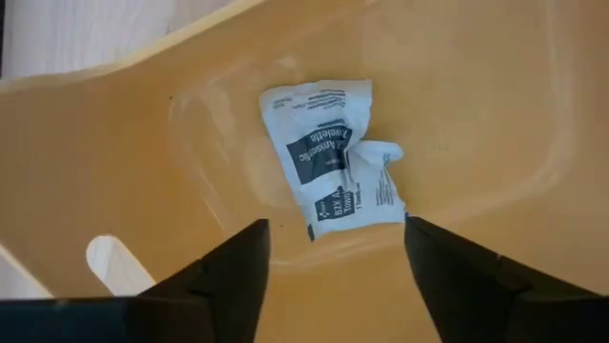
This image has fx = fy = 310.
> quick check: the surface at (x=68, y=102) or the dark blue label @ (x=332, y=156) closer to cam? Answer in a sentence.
In this photo, of the surface at (x=68, y=102) and the dark blue label @ (x=332, y=156), the one closer to the camera is the surface at (x=68, y=102).
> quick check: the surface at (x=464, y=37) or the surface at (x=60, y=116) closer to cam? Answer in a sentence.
In this photo, of the surface at (x=464, y=37) and the surface at (x=60, y=116), the one closer to the camera is the surface at (x=60, y=116).
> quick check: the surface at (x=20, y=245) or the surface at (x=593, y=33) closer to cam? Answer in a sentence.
In this photo, of the surface at (x=20, y=245) and the surface at (x=593, y=33), the one closer to the camera is the surface at (x=20, y=245).
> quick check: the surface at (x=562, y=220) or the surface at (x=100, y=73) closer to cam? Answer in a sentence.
In this photo, of the surface at (x=562, y=220) and the surface at (x=100, y=73), the one closer to the camera is the surface at (x=100, y=73).
